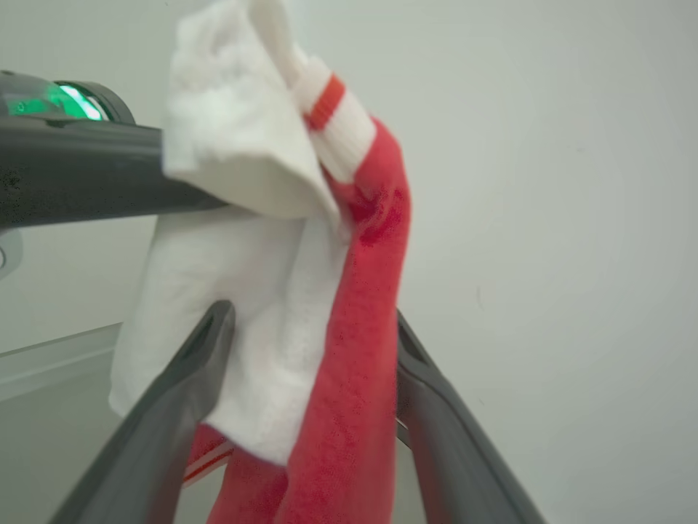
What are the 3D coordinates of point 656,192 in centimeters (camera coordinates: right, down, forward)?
(35.7, -8.1, 44.5)

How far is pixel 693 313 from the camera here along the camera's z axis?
43.3 cm

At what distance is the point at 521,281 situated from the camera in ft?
1.862

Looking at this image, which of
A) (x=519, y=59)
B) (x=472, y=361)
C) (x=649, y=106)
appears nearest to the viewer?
(x=649, y=106)

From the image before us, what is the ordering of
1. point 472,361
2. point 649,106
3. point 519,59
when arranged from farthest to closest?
point 472,361 → point 519,59 → point 649,106

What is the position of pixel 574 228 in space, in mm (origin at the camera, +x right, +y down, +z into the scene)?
(301, -44, 510)

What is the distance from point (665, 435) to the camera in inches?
18.24

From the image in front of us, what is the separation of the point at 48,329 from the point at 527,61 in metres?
0.857

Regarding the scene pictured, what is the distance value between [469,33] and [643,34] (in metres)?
0.216

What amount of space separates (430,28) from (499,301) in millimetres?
426

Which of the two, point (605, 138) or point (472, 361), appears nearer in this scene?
point (605, 138)

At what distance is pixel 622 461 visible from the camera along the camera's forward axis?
50.0 centimetres

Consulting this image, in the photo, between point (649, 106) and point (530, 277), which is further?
point (530, 277)

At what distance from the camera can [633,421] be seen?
0.487 metres

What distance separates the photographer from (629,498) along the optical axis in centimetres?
49.9

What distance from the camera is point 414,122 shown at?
56.8cm

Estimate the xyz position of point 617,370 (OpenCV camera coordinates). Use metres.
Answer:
(0.360, 0.146, 0.494)

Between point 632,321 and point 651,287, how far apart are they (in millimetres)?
49

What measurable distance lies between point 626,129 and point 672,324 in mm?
242

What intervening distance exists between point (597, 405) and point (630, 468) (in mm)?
94

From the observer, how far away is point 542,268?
544 millimetres

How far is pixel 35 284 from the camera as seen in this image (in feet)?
1.688

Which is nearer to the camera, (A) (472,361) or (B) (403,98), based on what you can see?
(B) (403,98)
